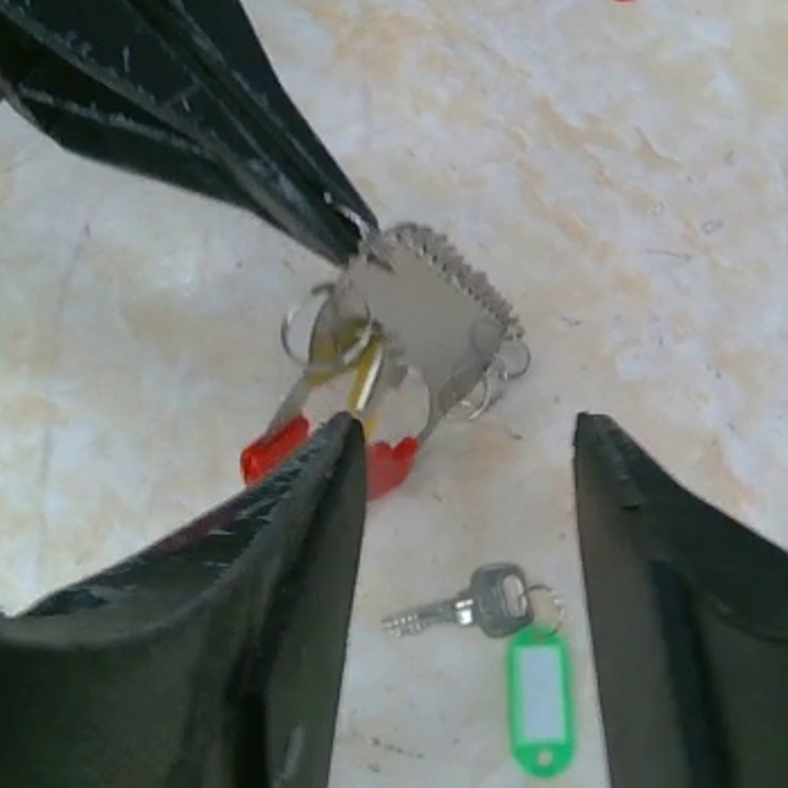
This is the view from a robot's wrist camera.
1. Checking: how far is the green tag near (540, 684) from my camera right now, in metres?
I'd estimate 0.308 metres.
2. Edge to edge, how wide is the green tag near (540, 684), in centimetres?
Best guess: 2.1 centimetres.
